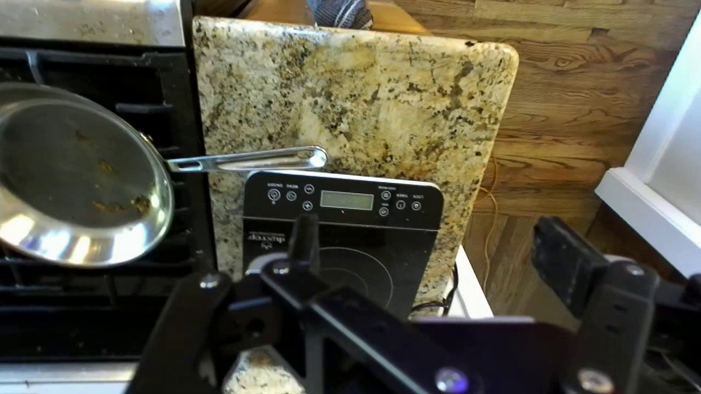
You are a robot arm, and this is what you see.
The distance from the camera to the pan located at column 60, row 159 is 0.533 meters.
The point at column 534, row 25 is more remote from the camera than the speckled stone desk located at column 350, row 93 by 0.908 meters.
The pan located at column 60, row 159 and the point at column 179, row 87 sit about 0.191 meters from each other.
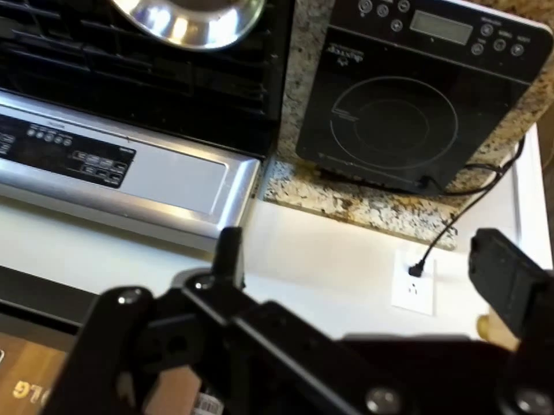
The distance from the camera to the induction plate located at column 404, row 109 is 0.676 meters.
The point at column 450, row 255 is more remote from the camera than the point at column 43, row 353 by 0.556 meters.
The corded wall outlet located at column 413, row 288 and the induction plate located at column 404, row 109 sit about 0.363 meters from each other.
